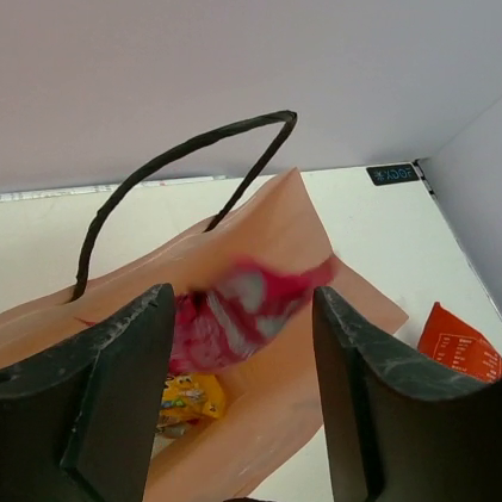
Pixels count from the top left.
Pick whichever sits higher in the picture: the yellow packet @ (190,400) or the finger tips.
the finger tips

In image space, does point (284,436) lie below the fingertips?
yes

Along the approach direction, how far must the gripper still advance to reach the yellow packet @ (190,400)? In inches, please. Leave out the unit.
2.9

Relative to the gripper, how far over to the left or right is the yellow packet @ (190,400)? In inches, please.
left 2.2

